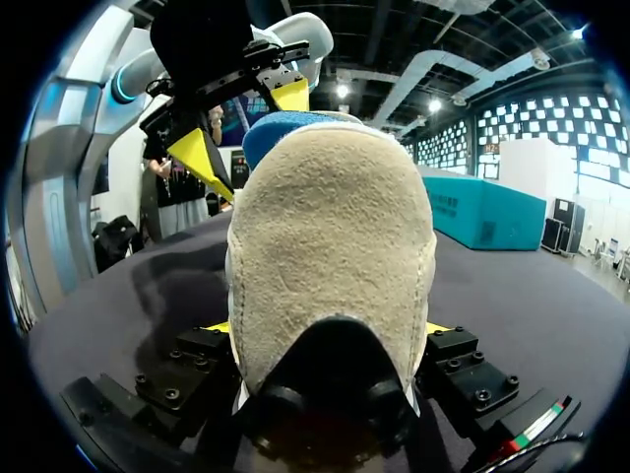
Which is farther away in this picture, the surface at (223, 346) or the surface at (474, 149)?
Answer:
The surface at (474, 149).
What's the depth to the surface at (451, 311) in mm?
Answer:
165 mm.
Identify the one closer to the camera: the surface at (498, 281) or the surface at (450, 180).
Answer:
The surface at (498, 281).
How far back from the lens is the surface at (445, 99) in mm?
Answer:
4156 mm.
Depth estimate for the surface at (474, 252), please. Measure in mm.
Answer:
329 mm.
Estimate the real-world distance between the surface at (451, 311) and the surface at (474, 252). Measure in mm.
Answer:
237 mm.
How far is the surface at (498, 281) from the surface at (450, 180) in mm?
Answer:
290 mm.
